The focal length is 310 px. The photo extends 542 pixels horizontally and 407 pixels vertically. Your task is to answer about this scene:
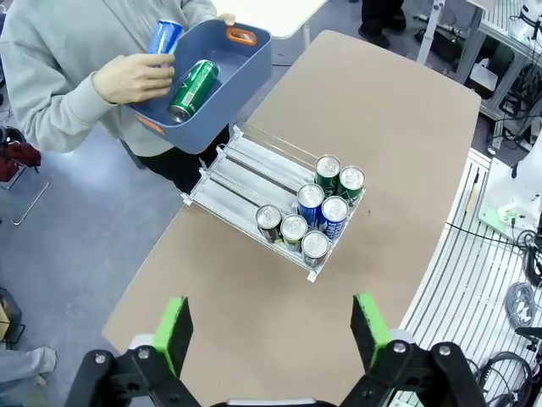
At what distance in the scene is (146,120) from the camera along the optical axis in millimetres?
505

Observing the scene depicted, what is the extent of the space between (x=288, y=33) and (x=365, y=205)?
69.1cm

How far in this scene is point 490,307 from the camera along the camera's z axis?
0.69 meters

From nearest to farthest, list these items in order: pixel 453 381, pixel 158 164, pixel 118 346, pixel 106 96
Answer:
pixel 453 381, pixel 106 96, pixel 118 346, pixel 158 164

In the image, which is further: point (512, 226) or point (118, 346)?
point (512, 226)

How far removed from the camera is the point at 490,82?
60.79 inches

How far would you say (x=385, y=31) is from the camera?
2.18 metres

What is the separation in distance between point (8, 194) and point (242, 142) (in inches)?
101.88

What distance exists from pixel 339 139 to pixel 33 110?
0.73 meters

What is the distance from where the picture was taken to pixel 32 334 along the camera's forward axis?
1521 millimetres

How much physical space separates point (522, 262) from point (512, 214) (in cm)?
15.9

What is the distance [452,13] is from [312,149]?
2.80 meters

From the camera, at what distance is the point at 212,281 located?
68.4 cm

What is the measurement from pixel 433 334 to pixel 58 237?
223.3 centimetres

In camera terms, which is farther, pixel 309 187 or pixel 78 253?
pixel 78 253

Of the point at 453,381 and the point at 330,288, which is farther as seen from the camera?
the point at 330,288

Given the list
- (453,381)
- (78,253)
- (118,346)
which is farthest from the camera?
(78,253)

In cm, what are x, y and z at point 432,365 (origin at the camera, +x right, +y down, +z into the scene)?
(5.7, 5.6, 8.7)

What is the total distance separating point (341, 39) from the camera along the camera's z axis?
0.93m

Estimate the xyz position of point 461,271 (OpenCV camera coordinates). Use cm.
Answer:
(54.0, 18.8, 74.3)

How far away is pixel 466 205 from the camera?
0.81 metres

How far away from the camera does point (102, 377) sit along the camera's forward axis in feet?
0.23

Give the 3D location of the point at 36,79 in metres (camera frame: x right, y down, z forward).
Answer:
(-0.455, -0.245, 0.426)
